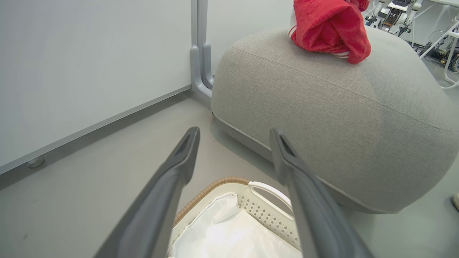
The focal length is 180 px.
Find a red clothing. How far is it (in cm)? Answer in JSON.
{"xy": [330, 32], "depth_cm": 33.5}
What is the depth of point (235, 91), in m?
0.435
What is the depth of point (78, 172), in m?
0.421
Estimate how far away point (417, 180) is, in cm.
29.6
